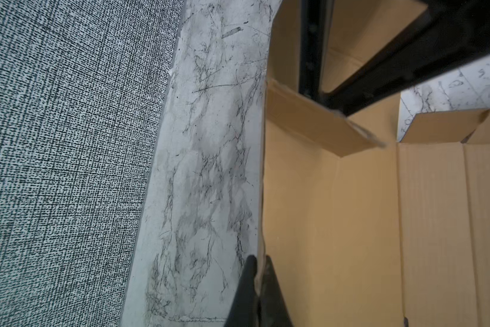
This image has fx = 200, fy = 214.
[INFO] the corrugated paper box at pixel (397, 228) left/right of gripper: right
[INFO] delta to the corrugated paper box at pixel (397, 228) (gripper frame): right 13.2 cm, then down 5.2 cm, then forward 7.3 cm
